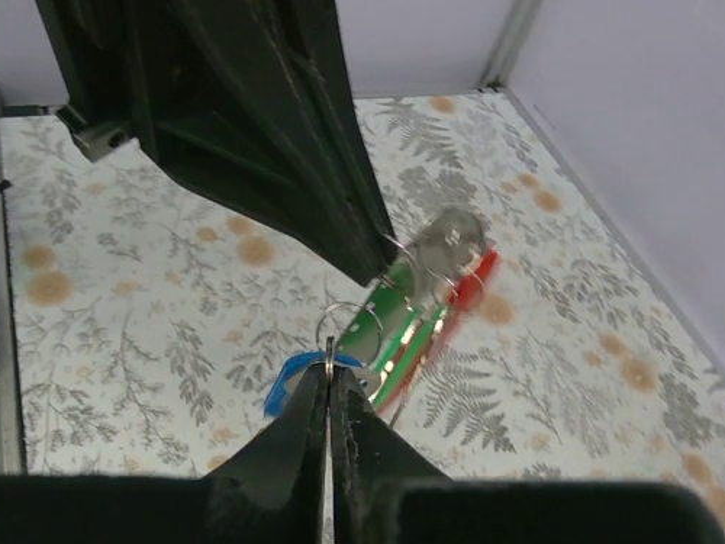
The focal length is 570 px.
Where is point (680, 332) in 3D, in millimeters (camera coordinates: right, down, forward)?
(375, 72, 679)

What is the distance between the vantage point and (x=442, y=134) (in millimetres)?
808

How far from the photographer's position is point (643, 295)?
0.703 metres

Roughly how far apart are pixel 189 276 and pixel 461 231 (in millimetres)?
418

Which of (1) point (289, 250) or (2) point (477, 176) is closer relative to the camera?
(1) point (289, 250)

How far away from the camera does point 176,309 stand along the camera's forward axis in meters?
0.529

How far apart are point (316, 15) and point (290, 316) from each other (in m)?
0.428

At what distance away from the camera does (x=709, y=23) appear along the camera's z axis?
649 millimetres

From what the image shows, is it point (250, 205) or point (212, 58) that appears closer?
point (212, 58)

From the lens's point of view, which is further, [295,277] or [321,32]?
[295,277]

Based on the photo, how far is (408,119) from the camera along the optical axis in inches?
31.88

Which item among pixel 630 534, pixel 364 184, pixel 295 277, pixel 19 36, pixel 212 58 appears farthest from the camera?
pixel 19 36

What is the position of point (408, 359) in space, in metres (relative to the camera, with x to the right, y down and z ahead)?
(0.015, 0.029, 0.188)

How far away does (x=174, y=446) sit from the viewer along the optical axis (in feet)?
1.473

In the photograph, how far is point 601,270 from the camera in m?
0.713

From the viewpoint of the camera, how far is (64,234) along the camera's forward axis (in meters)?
0.550

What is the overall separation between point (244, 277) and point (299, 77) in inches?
17.26

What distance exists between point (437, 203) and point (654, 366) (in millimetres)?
309

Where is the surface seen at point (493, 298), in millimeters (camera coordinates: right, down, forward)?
(145, 30, 638)

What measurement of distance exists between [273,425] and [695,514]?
0.077 metres

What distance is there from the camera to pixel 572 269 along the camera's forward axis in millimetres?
701

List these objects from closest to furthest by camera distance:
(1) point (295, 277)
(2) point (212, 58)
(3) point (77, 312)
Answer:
(2) point (212, 58) → (3) point (77, 312) → (1) point (295, 277)

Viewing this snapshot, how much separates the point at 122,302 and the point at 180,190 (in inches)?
6.27
